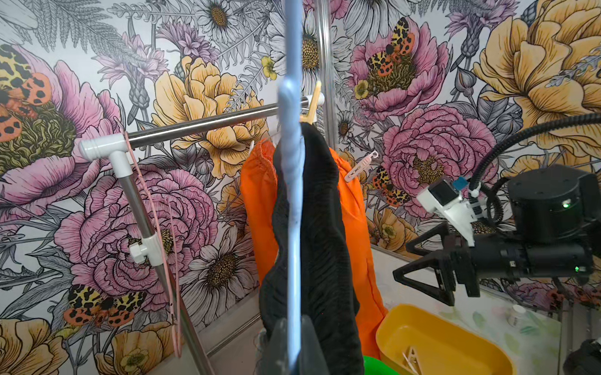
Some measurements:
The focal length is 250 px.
pixel x=258, y=186 distance from viewpoint: 0.657 meters
pixel x=399, y=316 camera depth: 0.645 meters
depth at pixel x=99, y=45: 0.493 meters
pixel x=255, y=50 range from camera: 0.745 meters
